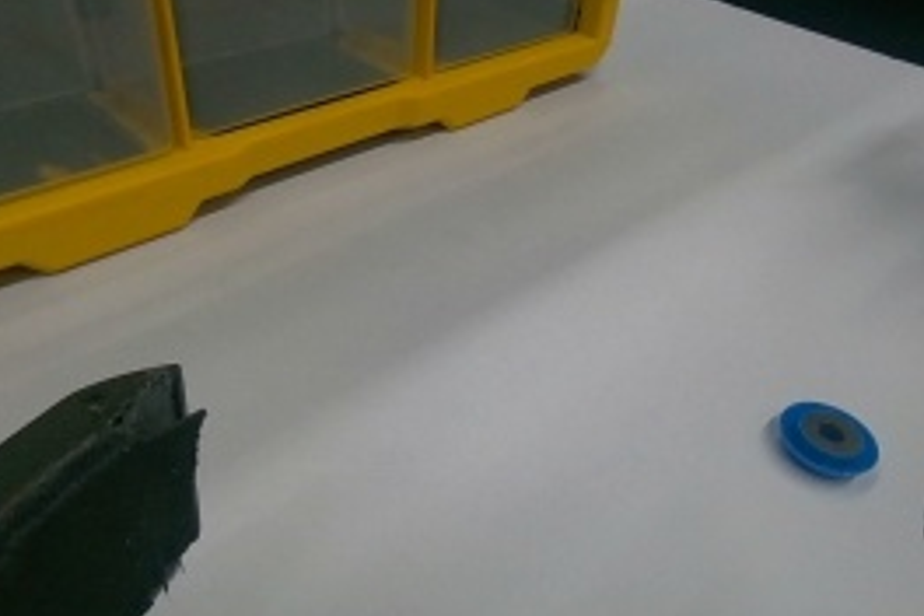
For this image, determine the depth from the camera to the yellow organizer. ~265 mm.
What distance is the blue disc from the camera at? ~226 mm.
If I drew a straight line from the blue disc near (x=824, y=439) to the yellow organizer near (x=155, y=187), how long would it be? ~236 mm.
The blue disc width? ~30 mm.
